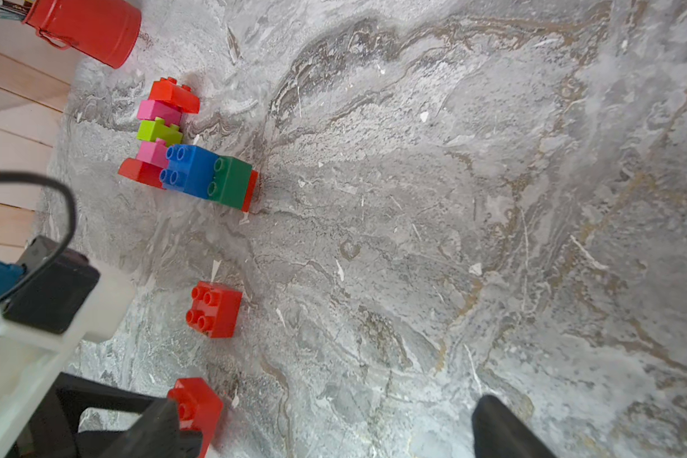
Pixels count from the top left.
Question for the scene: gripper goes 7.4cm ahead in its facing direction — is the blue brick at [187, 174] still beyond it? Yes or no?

yes

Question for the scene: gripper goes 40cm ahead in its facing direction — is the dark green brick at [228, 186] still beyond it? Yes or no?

no

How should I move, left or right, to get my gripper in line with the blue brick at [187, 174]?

left

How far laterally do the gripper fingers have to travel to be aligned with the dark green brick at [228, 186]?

7.3cm left

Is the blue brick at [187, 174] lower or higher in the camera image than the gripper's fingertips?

higher

